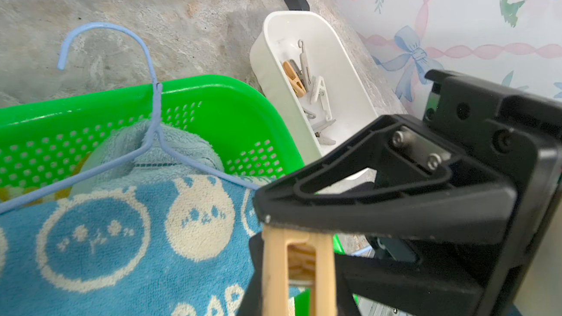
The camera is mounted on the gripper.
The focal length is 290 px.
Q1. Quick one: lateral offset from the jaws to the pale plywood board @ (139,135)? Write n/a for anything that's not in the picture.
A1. n/a

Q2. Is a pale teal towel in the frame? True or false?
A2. True.

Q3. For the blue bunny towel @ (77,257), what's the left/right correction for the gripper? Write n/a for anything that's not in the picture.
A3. 11.6 centimeters left.

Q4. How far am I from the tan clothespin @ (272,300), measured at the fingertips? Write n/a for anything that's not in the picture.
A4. Around 2.9 centimeters.

